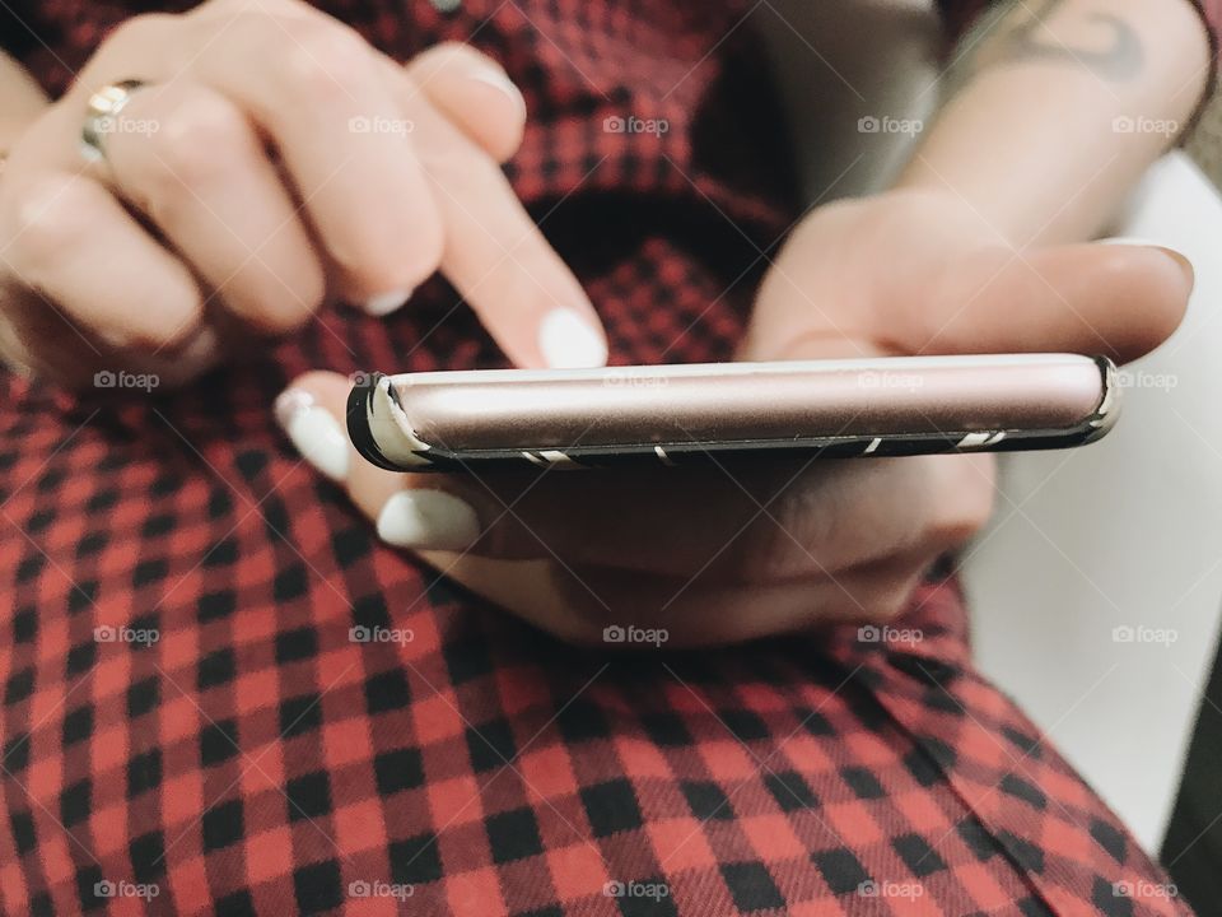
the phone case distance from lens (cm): 9.2
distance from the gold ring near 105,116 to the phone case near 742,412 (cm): 10.3
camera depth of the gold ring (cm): 13.4
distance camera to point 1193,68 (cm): 17.4
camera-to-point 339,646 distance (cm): 15.2
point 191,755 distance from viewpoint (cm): 14.3
